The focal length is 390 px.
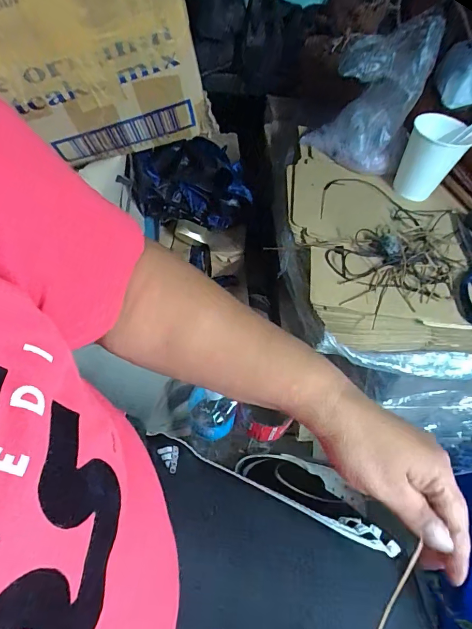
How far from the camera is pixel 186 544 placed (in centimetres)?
33.7

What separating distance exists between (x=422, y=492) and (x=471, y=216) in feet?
1.241

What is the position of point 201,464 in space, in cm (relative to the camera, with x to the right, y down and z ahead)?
(-3.4, 14.7, 38.7)

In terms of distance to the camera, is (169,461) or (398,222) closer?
(169,461)

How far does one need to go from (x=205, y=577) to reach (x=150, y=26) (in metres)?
0.478

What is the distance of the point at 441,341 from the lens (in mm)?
431

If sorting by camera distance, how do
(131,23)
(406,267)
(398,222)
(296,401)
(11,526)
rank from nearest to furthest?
(11,526) < (296,401) < (131,23) < (406,267) < (398,222)

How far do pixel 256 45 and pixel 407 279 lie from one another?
63.5 centimetres

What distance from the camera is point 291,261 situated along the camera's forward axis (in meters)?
0.474

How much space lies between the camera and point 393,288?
16.88 inches

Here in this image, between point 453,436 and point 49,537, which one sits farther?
point 453,436

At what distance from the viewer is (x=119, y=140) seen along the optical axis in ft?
1.501

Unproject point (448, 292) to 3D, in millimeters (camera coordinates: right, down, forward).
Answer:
(234, -24, 432)

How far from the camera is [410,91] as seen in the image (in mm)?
468

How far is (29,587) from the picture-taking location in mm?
131

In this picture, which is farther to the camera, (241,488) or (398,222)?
(398,222)

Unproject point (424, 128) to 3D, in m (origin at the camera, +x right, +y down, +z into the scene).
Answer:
(0.234, -0.232, 0.491)

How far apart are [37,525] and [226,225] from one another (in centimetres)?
52.0

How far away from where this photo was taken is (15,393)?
154mm

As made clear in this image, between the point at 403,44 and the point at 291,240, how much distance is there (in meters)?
0.248

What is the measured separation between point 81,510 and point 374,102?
0.567 metres

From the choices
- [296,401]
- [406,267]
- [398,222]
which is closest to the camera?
[296,401]

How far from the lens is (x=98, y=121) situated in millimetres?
417
